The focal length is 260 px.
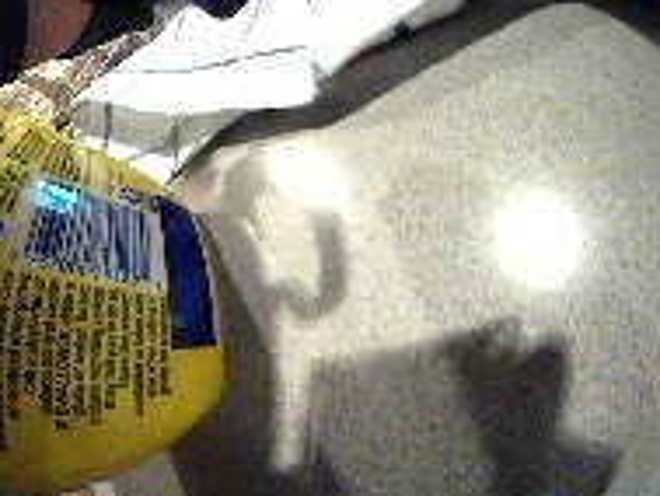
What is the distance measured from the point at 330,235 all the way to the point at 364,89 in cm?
3.9

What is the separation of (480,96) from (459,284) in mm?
39

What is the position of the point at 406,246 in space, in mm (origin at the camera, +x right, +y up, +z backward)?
(14, 0, -47)

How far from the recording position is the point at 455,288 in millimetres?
42

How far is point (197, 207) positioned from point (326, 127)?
0.168ft

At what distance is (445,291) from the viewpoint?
0.139 ft

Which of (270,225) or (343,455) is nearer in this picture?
(343,455)

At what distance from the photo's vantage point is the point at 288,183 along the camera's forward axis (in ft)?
0.213

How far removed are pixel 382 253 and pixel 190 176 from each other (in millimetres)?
80

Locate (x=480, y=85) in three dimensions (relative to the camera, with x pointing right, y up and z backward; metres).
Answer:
(0.033, 0.034, -0.048)

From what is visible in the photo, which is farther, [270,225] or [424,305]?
[270,225]

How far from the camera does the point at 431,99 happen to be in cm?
5.2

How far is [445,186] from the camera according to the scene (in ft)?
0.154

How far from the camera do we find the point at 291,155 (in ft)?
0.218

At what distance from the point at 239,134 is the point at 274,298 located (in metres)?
0.058

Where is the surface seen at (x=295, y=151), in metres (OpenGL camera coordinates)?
(-0.009, 0.025, -0.066)

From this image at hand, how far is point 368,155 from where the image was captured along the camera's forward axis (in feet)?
0.184

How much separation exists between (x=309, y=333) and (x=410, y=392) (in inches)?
0.87

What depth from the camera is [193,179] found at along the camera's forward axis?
88mm

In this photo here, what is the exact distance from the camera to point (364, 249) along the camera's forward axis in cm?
5.1

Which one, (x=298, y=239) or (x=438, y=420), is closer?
(x=438, y=420)
